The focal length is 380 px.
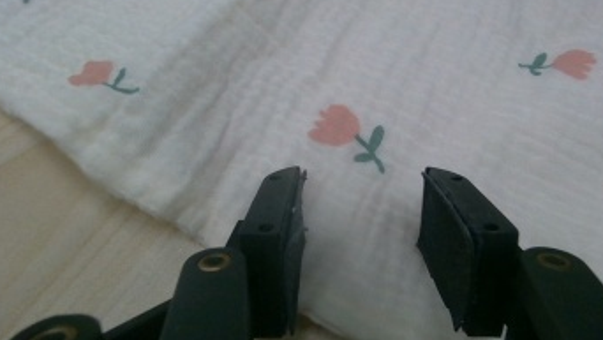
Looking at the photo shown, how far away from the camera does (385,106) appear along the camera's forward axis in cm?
12.0

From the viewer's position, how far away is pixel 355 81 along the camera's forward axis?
132mm

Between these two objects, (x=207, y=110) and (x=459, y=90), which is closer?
(x=207, y=110)

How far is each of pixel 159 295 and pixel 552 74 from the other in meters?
0.160

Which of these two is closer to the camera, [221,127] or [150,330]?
[150,330]

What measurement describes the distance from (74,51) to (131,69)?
0.85 inches

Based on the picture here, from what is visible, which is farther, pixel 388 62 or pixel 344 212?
pixel 388 62

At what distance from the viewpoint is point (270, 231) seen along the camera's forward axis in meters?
0.071

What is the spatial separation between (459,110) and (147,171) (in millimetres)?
99

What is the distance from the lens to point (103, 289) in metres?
0.102

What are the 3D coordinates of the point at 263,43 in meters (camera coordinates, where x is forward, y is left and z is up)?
(0.144, 0.014, 0.047)

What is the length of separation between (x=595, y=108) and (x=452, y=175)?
9.3 cm

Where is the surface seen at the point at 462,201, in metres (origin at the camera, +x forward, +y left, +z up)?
(0.078, -0.034, -0.007)

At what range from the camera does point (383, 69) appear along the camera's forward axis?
0.463ft

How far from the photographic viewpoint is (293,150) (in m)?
0.107

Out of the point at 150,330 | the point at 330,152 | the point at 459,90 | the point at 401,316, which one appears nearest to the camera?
the point at 150,330

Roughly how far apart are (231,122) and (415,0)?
0.103m

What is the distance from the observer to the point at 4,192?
4.47 inches

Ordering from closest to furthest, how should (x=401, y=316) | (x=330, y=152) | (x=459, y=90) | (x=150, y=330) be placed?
1. (x=150, y=330)
2. (x=401, y=316)
3. (x=330, y=152)
4. (x=459, y=90)

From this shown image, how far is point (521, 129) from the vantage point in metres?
0.128

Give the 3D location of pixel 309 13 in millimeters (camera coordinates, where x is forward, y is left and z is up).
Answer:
(153, -3, 63)

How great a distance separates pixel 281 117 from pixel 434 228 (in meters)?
0.054

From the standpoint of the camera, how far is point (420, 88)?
0.454 feet
